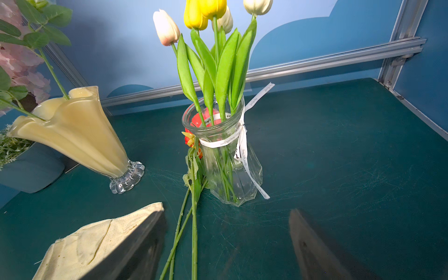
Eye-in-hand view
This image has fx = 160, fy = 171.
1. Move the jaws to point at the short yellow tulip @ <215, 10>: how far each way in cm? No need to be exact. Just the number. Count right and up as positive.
-1, 13
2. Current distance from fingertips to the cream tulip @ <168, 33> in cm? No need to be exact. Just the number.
26
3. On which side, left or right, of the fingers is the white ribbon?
right
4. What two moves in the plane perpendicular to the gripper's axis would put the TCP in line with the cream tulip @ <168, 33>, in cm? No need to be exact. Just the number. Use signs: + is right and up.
-9, 11
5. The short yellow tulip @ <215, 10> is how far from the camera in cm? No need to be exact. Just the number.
20
